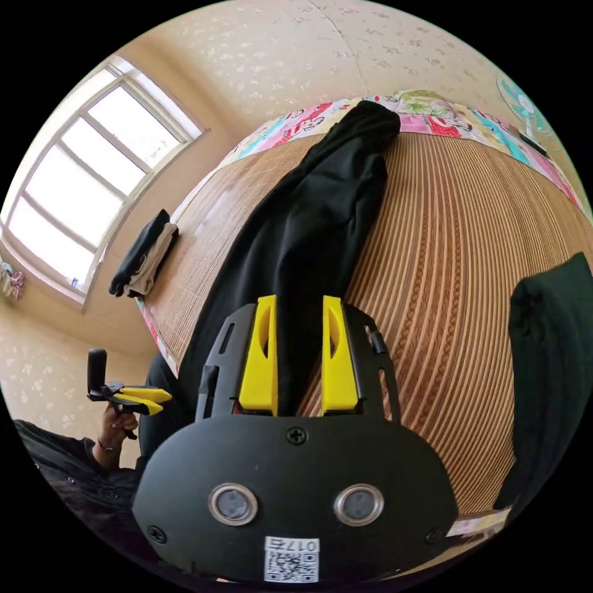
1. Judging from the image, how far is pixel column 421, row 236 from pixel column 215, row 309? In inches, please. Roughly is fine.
15 in
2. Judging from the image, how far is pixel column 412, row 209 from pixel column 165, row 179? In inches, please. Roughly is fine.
70 in
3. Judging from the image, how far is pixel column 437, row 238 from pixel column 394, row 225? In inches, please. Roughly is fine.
3 in
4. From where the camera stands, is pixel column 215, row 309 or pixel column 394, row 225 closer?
pixel column 394, row 225
